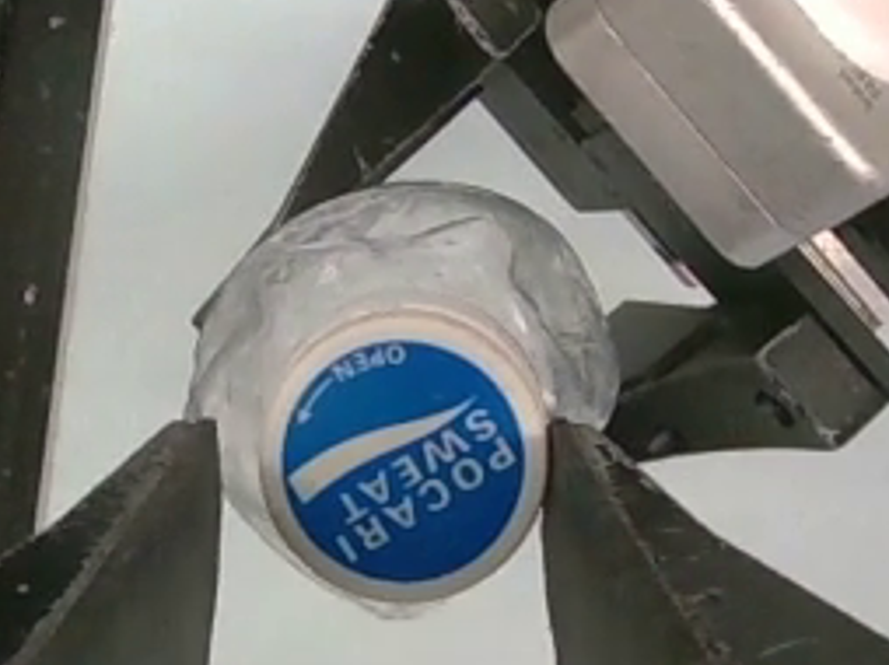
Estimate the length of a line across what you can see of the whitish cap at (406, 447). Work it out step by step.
Actual span ~ 2.9 cm
Edges: (406, 309), (406, 600)
Span in the image = 600 - 309 = 291 px
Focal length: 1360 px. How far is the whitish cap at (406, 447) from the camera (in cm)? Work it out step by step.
Distance from the camera = focal length * actual span / span in the image = 1360 * 2.9 / 291 = 13.6 cm
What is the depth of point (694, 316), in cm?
24.9
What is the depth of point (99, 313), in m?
0.418
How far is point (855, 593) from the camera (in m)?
0.496
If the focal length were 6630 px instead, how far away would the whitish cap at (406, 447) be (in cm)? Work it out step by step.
Distance from the camera = focal length * actual span / span in the image = 6630 * 2.9 / 291 = 66.1 cm
